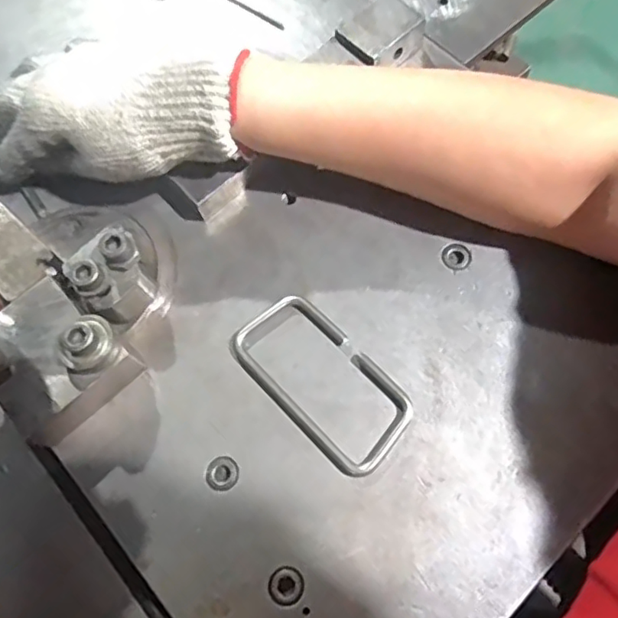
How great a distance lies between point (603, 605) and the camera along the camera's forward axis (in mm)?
272

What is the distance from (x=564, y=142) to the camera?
284mm

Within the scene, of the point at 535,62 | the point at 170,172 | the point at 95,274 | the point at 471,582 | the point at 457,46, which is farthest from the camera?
the point at 535,62

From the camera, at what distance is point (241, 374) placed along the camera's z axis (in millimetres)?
332

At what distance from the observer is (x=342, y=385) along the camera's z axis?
0.33m

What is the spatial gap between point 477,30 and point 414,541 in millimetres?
340

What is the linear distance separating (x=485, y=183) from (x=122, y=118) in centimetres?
19.7

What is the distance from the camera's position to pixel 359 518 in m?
0.30

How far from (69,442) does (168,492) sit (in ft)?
0.21

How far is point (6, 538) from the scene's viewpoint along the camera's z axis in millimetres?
315

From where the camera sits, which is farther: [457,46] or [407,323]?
[457,46]

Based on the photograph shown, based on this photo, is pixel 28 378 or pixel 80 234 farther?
pixel 80 234

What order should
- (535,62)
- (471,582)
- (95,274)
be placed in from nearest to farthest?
(471,582)
(95,274)
(535,62)

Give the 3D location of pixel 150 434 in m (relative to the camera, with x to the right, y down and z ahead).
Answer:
(-0.086, 0.068, 0.326)

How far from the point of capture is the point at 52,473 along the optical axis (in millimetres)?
324

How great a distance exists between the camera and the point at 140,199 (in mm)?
378

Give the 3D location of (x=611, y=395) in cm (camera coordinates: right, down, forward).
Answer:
(16.3, 4.7, 30.9)

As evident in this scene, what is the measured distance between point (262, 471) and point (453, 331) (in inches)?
5.13

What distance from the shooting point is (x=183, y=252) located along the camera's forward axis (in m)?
0.36

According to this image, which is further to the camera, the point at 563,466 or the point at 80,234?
the point at 80,234

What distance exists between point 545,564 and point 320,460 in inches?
4.77

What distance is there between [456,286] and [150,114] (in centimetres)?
19.7

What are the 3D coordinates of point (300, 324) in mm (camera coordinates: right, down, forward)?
(-5, 9, 338)
